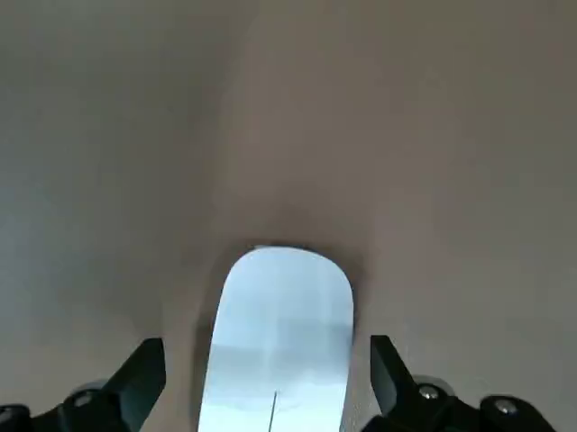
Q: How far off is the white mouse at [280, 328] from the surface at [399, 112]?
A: Around 4 inches
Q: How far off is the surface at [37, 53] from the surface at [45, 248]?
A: Around 3 inches
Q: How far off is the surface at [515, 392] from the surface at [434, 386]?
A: Around 4 inches
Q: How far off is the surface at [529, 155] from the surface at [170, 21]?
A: Around 7 inches
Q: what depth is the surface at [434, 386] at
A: Around 4 inches
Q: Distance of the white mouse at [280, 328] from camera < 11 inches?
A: Yes
